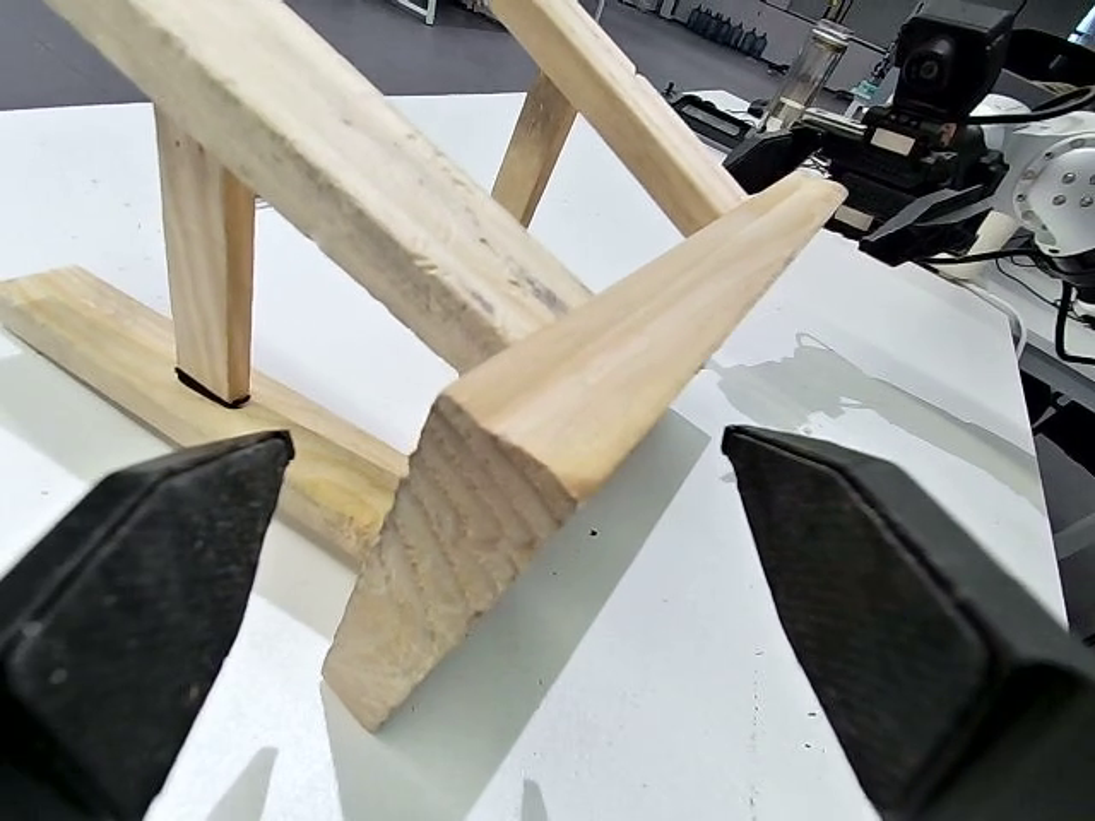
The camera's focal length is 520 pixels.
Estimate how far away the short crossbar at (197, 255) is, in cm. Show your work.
Physical size ≈ 2.7 cm
Edges: (167, 258), (254, 252)
Size in pixels = √((254 - 167)² + (258 - 252)²) = 87 px
Depth = focal length · physical size / size in pixels = 520 · 2.7 / 87 = 16.1 cm
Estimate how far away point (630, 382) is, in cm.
8.9
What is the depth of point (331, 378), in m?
0.242
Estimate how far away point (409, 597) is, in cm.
10.9
